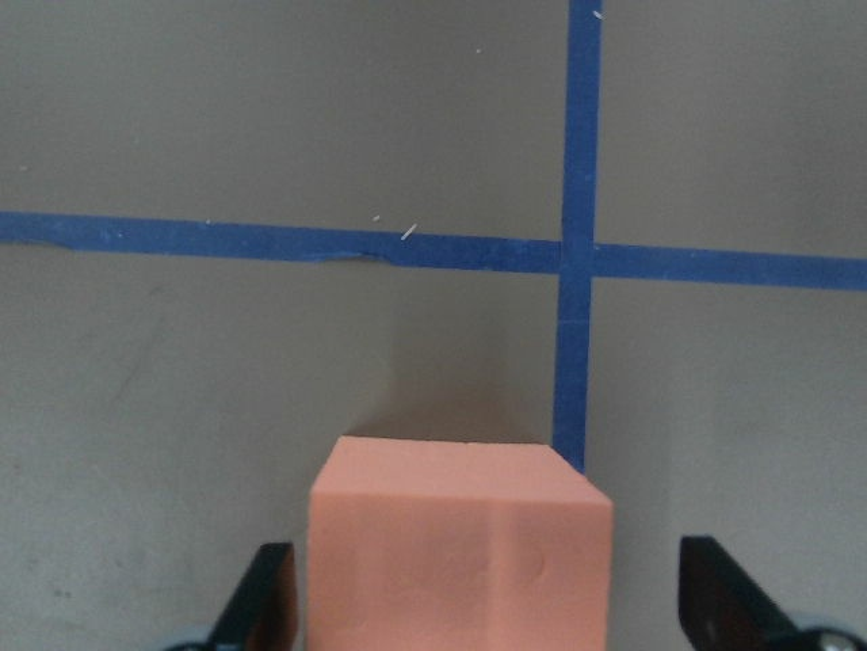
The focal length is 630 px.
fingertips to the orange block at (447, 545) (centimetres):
4.2
